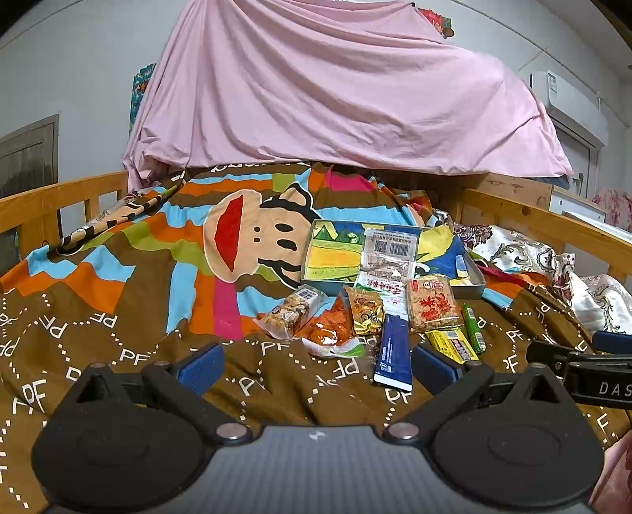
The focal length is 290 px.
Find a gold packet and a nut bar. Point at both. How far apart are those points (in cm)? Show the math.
Gold packet: pixel (364, 310), depth ≈ 41.6 cm
Nut bar: pixel (290, 312), depth ≈ 39.6 cm
Difference across the image ≈ 10.5 cm
Depth difference = 41.6 - 39.6 = 2.0 cm
Distance = √(difference across the image² + depth difference²) = √(10.5² + 2.0²) = 10.7 cm
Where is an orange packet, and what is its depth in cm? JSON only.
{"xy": [325, 330], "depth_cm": 37.7}
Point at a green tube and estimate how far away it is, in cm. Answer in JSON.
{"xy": [472, 326], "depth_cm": 38.5}
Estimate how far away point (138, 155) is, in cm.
74.5
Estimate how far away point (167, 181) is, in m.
0.799
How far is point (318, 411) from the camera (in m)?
0.222
